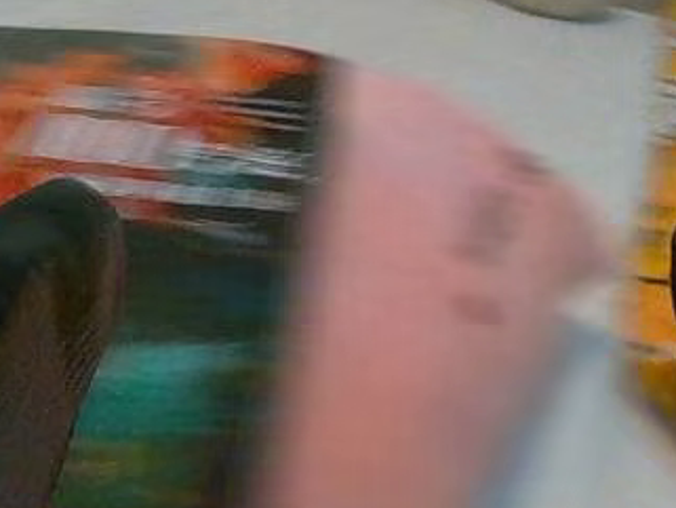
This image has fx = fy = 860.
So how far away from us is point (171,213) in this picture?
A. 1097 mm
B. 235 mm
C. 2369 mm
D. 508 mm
B
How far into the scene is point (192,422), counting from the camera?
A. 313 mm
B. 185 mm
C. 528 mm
B
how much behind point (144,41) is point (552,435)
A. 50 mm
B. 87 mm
B
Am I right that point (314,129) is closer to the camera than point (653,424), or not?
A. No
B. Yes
B
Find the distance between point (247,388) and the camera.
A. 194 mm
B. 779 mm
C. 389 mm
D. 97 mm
A
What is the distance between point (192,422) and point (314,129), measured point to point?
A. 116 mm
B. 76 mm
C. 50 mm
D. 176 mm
A
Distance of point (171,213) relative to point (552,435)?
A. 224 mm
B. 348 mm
A
